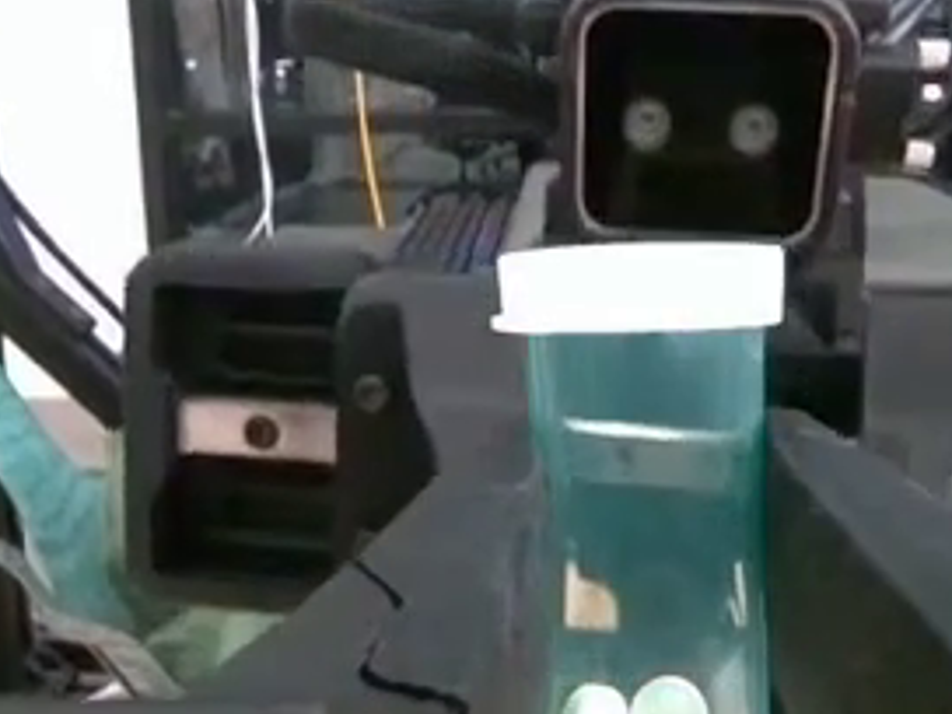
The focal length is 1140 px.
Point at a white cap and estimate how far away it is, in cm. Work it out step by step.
Pixel: (586, 288)
Edge pixels: (501, 290), (781, 284)
Apparent size = sqrt((781 - 501)^2 + (290 - 284)^2) = 280 px
Real size: about 2.4 cm
Depth = focal length * real size / apparent size = 1140 * 2.4 / 280 = 9.8 cm
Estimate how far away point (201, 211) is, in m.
3.828
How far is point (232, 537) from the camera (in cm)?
19.7
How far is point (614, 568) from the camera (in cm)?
9.9
